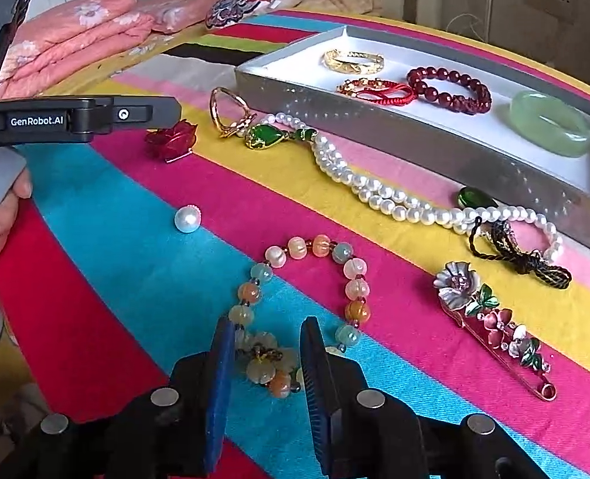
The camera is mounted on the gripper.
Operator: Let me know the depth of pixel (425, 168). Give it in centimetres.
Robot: 20.9 centimetres.
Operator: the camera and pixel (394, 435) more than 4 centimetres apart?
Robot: Yep.
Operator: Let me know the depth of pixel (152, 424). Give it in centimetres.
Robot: 6.3 centimetres.
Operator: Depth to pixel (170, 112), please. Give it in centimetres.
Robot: 18.6 centimetres.
